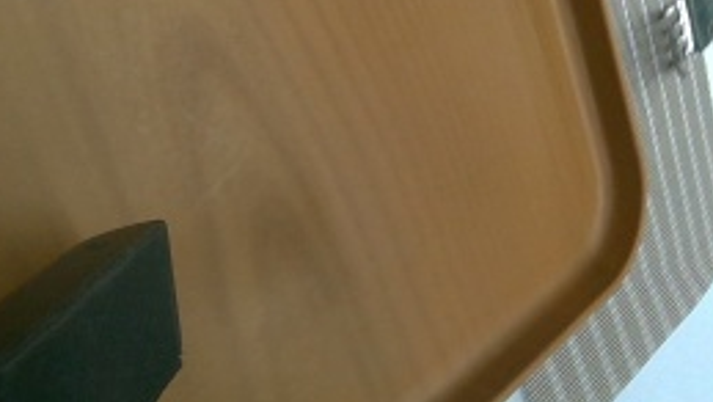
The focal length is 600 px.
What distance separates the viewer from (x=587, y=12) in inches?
7.10

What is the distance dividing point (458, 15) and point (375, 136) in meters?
0.042

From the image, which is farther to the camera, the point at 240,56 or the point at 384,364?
the point at 384,364

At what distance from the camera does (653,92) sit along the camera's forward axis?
216mm

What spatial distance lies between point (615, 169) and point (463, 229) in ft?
0.229

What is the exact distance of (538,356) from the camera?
16.6 cm

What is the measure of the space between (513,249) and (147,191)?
103 millimetres

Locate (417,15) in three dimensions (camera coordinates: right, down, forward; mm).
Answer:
(15, -46, 149)

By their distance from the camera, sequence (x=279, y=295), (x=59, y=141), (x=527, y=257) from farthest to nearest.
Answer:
(x=527, y=257) → (x=279, y=295) → (x=59, y=141)

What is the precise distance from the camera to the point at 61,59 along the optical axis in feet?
0.355

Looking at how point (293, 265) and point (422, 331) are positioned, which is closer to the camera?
point (293, 265)

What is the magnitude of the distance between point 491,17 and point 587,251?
0.083 metres

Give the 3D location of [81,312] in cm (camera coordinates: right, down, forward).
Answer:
(-3.0, 1.2, 6.9)

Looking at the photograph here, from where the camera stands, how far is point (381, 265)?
14.7cm

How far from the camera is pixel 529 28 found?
0.172 meters

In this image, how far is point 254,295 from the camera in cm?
12.9

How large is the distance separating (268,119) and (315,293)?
0.131 feet

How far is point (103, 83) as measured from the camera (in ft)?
0.366

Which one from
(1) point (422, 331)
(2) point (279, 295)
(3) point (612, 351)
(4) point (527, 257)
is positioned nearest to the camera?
(2) point (279, 295)

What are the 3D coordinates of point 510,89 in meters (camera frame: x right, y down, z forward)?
(0.044, -0.032, 0.169)

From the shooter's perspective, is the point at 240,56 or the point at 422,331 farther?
the point at 422,331

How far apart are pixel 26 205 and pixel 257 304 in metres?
0.047

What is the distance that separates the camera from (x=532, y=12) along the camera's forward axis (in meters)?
0.172
